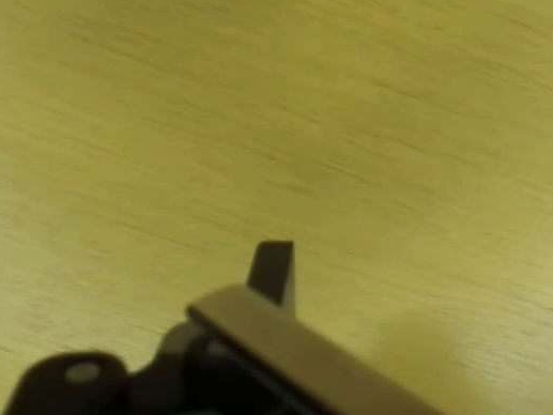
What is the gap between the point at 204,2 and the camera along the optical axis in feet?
1.10

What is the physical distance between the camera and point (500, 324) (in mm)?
376

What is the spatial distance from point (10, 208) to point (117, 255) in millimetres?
54

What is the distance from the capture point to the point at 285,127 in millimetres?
353

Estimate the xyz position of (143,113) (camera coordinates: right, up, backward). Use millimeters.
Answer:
(-59, 42, -359)

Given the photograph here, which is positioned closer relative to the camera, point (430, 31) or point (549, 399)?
point (430, 31)

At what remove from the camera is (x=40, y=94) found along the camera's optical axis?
14.28 inches

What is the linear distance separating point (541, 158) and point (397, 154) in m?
0.07

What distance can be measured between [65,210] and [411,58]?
6.96 inches

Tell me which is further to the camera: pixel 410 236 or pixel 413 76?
pixel 410 236

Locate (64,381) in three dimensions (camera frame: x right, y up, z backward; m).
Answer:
(-0.027, -0.022, -0.106)

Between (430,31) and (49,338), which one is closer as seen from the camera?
(430,31)

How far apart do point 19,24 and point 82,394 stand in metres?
0.28

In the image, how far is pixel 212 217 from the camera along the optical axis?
374 millimetres

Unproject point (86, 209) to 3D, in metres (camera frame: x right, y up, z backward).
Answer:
(-0.089, 0.000, -0.381)

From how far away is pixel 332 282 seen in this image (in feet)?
1.24

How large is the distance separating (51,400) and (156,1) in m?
0.26

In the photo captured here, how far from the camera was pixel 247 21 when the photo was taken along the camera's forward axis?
0.34 meters

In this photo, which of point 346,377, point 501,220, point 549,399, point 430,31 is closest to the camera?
point 346,377

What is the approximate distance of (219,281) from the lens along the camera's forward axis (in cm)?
38.5

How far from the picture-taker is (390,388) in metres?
0.10

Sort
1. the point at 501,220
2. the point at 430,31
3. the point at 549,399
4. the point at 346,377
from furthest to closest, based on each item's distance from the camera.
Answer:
the point at 549,399 > the point at 501,220 > the point at 430,31 > the point at 346,377

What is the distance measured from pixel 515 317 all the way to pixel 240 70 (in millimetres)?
176
